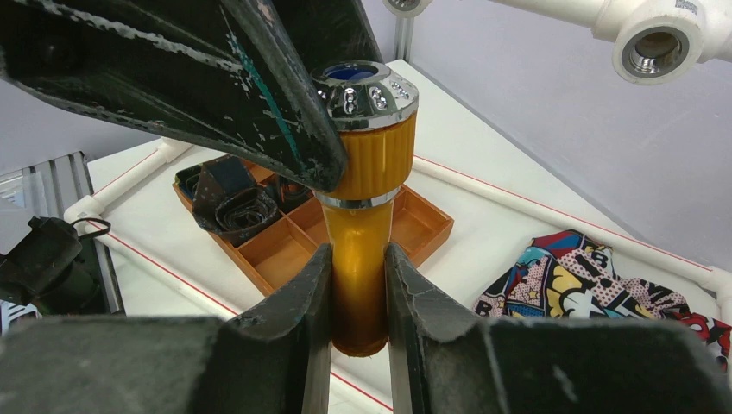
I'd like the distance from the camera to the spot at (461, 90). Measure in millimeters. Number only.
827
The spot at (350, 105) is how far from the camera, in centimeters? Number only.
9.5
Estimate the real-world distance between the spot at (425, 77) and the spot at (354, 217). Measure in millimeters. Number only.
861
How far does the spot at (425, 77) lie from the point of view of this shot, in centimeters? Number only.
89.8
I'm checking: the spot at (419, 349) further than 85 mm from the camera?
no
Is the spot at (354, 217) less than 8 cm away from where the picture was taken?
no
